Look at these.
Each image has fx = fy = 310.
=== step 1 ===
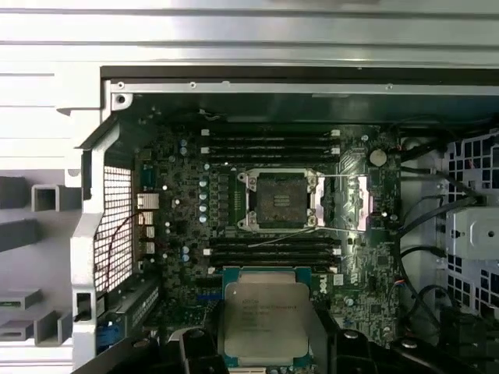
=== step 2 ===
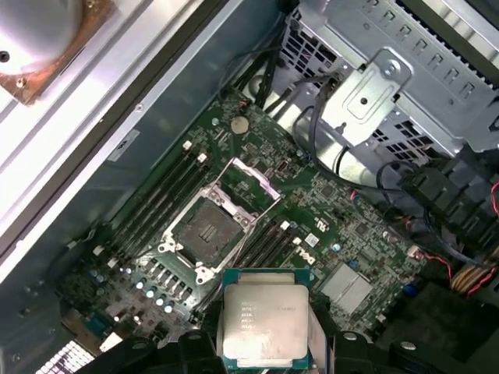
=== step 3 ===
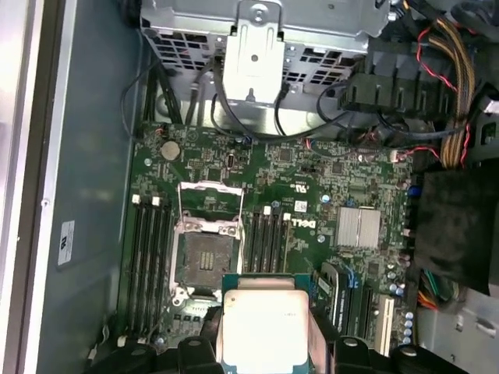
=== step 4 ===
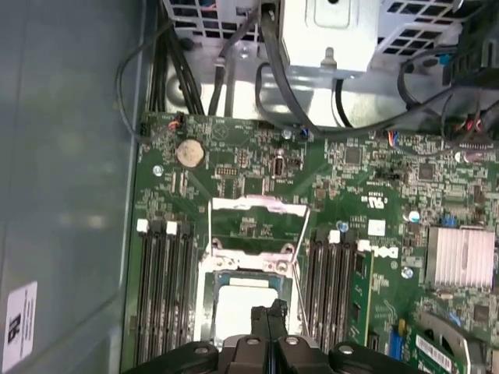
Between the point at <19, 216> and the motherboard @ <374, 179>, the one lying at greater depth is the motherboard @ <374, 179>.
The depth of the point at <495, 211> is 23.9 cm.
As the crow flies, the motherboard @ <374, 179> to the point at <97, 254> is 20.0 cm.
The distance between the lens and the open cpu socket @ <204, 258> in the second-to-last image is 33.2 cm.
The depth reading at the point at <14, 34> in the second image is 30.9 cm.
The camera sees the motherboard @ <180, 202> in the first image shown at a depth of 36.0 cm.
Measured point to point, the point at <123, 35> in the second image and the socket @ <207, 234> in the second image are 25.7 cm apart.
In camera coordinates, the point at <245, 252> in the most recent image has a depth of 22.6 cm.
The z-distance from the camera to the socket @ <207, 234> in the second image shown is 34.6 cm.
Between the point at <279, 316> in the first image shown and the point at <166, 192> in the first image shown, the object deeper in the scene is the point at <166, 192> in the first image shown.
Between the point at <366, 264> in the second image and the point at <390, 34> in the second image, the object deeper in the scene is the point at <366, 264> in the second image.
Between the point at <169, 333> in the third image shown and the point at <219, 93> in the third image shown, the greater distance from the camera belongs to the point at <169, 333> in the third image shown.
